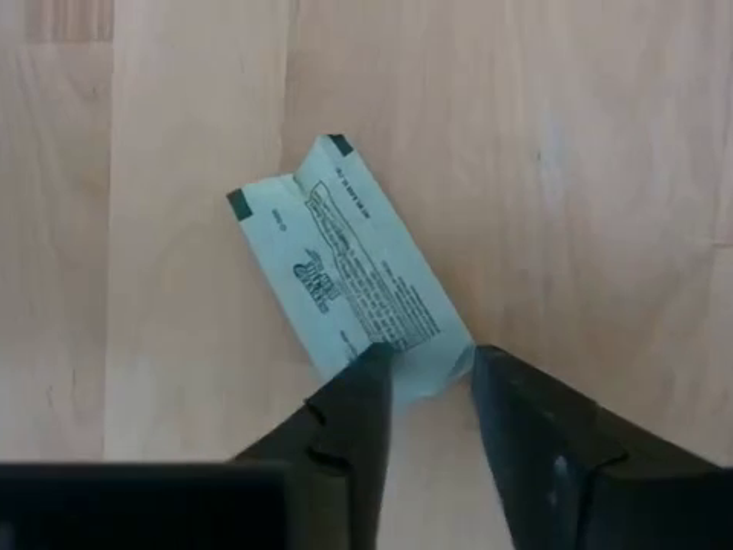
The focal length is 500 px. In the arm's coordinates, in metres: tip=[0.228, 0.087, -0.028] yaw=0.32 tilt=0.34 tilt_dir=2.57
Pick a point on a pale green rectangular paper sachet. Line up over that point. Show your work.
Pale green rectangular paper sachet: at (339, 257)
Spot straight below the gripper: (432, 363)
Offset right in the image ≈ -0.016 m
Offset up in the image ≈ 0.023 m
Image right, in the arm's axes = (cos(yaw), sin(yaw)) = (cos(0.32), sin(0.32)) = (0.949, 0.315)
Image up, in the arm's axes = (-sin(yaw), cos(yaw)) = (-0.315, 0.949)
Move = offset right · image right + offset up · image up = -0.016 · (0.949, 0.315) + 0.023 · (-0.315, 0.949) = (-0.022, 0.017) m
Goal = tip + move = (0.228, 0.087) + (-0.022, 0.017) = (0.206, 0.104) m
Distance to move = √((-0.022)² + 0.017²) = 0.028 m
Lined up to begin with (within 0.02 m)? 0.028 ≥ 0.02, so no
